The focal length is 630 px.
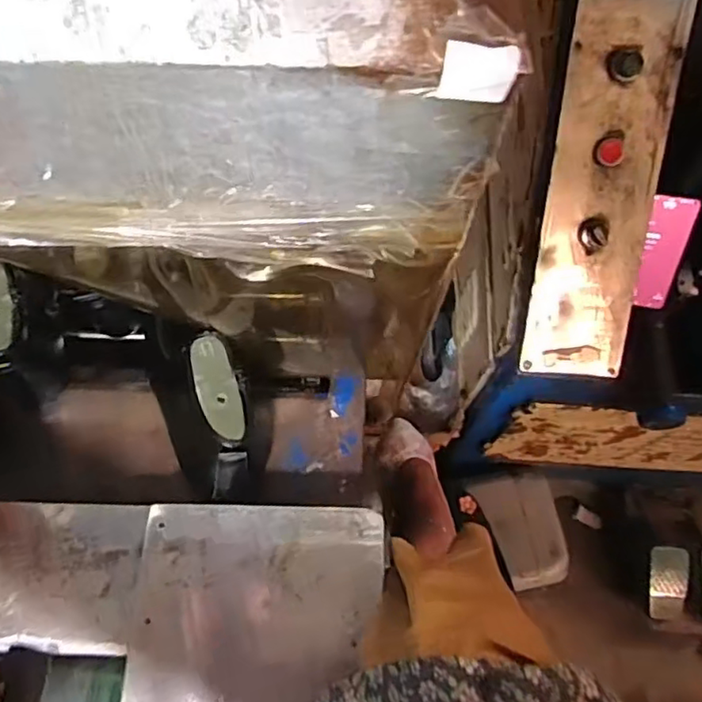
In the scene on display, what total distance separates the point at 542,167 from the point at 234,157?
1.744ft

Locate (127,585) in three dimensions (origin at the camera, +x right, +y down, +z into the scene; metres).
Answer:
(-0.203, 0.213, 0.562)

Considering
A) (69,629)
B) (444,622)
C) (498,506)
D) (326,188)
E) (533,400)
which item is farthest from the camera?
(498,506)

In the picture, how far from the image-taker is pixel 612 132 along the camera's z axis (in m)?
0.719

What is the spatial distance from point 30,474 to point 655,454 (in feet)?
3.072

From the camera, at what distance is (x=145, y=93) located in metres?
0.276

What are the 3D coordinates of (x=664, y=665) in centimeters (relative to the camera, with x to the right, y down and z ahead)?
(64.5, 64.7, 127.6)

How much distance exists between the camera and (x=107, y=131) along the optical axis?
30.2 cm

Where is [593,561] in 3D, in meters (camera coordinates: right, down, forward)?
(0.528, 0.458, 1.356)

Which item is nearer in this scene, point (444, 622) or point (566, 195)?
point (444, 622)

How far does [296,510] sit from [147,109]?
0.398 m

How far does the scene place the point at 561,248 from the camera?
76.2 centimetres

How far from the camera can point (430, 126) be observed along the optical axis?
29.1cm

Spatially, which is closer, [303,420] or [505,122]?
[303,420]

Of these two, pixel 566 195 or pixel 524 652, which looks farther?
pixel 566 195

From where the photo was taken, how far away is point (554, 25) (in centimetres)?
72.4

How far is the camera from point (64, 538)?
58.0 centimetres

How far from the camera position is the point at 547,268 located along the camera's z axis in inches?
30.25

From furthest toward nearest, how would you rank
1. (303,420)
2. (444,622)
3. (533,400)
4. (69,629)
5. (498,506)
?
1. (498,506)
2. (533,400)
3. (303,420)
4. (69,629)
5. (444,622)

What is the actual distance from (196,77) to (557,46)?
579mm

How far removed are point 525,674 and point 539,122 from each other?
1.979ft

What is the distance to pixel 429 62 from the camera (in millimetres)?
255

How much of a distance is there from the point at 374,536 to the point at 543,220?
419 mm
